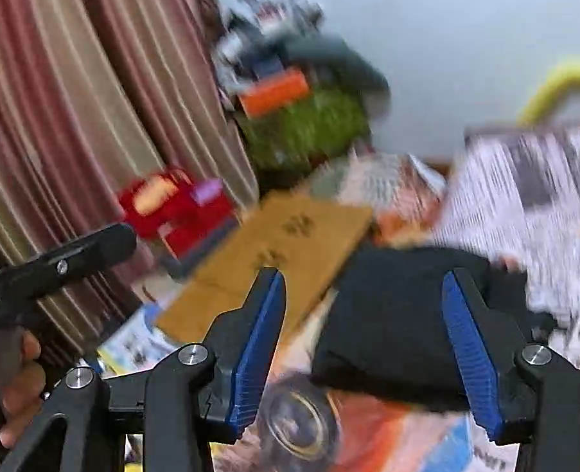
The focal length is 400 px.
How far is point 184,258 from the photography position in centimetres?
120.4

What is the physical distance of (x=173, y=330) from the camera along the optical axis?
791 mm

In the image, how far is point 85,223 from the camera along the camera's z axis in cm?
157.7

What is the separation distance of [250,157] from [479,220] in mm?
1452

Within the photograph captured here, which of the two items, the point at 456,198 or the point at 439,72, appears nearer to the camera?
the point at 456,198

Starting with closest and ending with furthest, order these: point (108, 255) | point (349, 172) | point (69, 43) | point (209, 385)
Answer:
point (209, 385) → point (108, 255) → point (349, 172) → point (69, 43)

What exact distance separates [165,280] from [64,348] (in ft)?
3.104

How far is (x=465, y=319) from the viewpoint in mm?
91

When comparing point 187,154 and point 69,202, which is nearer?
point 69,202

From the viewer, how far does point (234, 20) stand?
184.5 cm

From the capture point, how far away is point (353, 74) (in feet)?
5.166

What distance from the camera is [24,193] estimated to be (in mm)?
1411

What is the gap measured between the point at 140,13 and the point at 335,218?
1.404 m

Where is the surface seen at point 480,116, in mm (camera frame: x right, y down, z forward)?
(775, -483, 1425)

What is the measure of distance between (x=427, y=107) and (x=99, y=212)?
1.519 m

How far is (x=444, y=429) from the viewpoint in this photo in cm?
35.5

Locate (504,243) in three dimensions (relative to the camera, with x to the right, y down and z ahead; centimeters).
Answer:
(32.1, 1.8, 53.5)

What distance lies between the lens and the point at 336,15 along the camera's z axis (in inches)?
63.98

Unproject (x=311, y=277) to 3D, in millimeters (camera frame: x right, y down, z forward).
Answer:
(44, 86, 815)

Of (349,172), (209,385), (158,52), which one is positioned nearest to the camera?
(209,385)

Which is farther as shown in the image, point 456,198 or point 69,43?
point 69,43

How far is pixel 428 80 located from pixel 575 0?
0.731 metres

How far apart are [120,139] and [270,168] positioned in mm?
715
